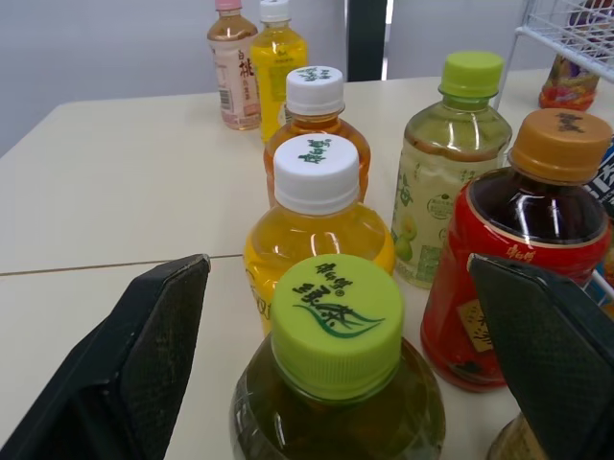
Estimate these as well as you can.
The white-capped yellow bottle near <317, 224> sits 5.3 in from the camera.
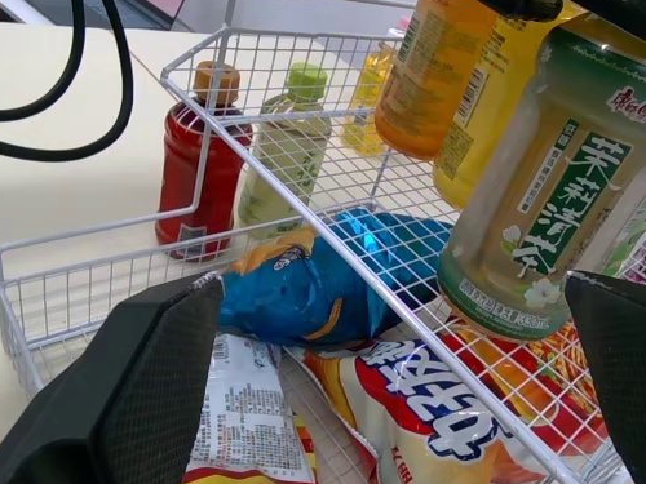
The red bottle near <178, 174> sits 14.2 in from the camera.
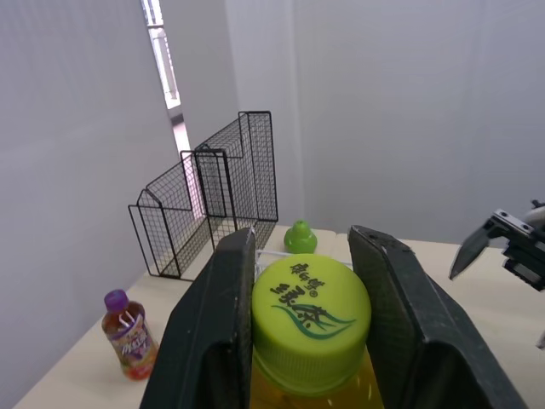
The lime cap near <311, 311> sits 3.0 in from the camera.
